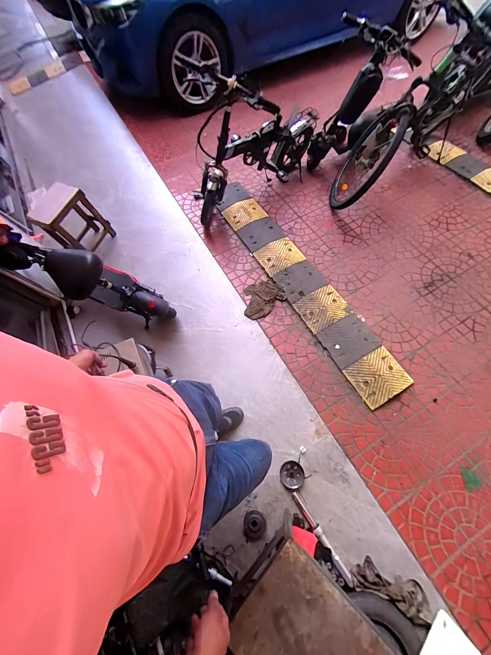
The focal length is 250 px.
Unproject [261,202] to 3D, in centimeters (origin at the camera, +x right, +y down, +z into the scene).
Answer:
(13.2, -101.4, 203.5)

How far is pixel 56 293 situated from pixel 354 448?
6.866ft

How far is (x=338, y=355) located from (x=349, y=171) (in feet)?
5.161

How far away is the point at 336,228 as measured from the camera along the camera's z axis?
6.163 ft

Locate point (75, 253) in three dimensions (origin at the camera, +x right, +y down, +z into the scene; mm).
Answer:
(-786, -340, 1155)

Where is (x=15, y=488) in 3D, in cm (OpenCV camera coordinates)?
(-16.4, 11.5, 17.9)

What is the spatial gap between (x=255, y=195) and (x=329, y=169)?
28.59 inches

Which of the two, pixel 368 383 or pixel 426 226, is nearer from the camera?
pixel 368 383

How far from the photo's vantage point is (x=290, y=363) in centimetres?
144.9

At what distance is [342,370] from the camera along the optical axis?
1403mm

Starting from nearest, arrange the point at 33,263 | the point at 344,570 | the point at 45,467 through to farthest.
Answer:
1. the point at 45,467
2. the point at 344,570
3. the point at 33,263

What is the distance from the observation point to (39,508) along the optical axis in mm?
184

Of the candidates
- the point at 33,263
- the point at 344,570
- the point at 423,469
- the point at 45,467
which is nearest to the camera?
the point at 45,467

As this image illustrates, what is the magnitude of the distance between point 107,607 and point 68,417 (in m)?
0.162

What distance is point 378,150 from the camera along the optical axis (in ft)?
5.430

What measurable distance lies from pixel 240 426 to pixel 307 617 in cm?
70.7

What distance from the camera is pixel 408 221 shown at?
6.215 ft

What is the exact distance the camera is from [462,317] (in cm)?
152.9

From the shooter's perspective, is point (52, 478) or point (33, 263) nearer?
point (52, 478)

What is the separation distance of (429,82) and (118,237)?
226.4 cm

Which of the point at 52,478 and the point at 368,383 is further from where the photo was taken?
the point at 368,383

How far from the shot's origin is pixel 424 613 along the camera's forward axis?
975 millimetres

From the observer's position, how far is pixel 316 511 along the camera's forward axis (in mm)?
1165
